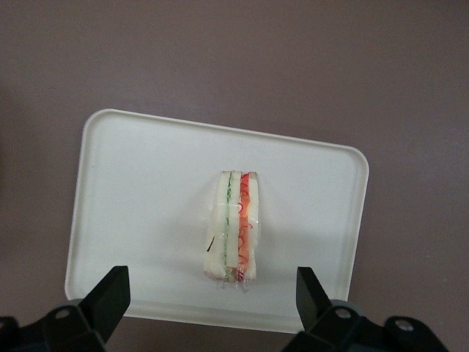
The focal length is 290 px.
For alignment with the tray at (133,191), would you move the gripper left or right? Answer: left
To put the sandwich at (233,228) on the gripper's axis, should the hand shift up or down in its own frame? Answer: down
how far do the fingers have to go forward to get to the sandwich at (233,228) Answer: 15.7 cm
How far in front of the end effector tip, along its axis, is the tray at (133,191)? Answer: 21.3 cm
